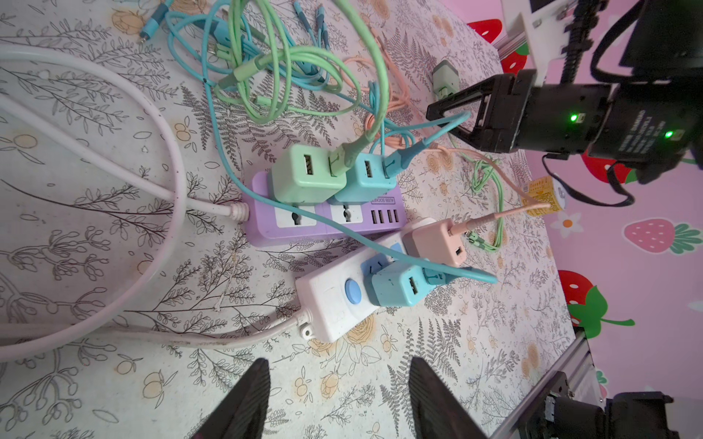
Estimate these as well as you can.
<question>If the purple power strip at (262, 224) and the pink adapter at (433, 241) traded places, would the pink adapter at (433, 241) then be on the left or right of the purple power strip at (262, 224) in the photo?</question>
<answer>left</answer>
<question>Scanning the image like a line of Arabic text, which would you come to first, the pink adapter at (433, 241) or the white power strip at (327, 300)?</question>
<answer>the pink adapter</answer>
<question>If this image were a map with north pointing down, which of the purple power strip at (262, 224) or the white power strip at (327, 300) would lie further north?</question>
<answer>the white power strip</answer>
<question>On which side of the purple power strip at (262, 224), left or right as the camera sees it, should a brace go so it doesn't tip when the gripper pulls it sideways?</question>
<answer>right</answer>
